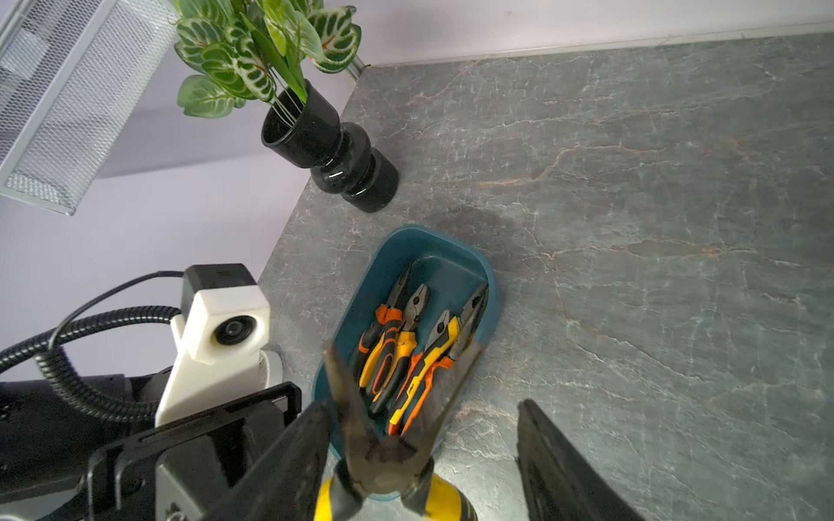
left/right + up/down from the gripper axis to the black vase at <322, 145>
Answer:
Left: 4.9 in, up: 1.5 in
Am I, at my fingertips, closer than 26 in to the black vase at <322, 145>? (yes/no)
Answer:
Yes
